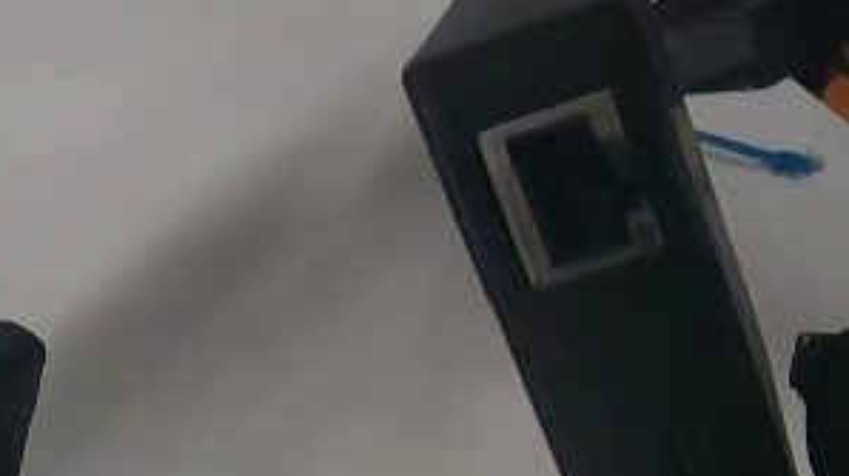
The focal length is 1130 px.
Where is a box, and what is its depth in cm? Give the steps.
Position in the image: (616, 309)
Edges: (500, 325), (732, 246)
Size in pixels = √((732 - 500)² + (325 - 246)²) = 245 px
Real size ≈ 2.3 cm
Depth = focal length × real size / size in pixels = 1130 × 2.3 / 245 = 10.6 cm
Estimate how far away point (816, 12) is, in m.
0.159
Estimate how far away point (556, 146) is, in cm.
10.4
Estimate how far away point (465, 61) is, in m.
0.103
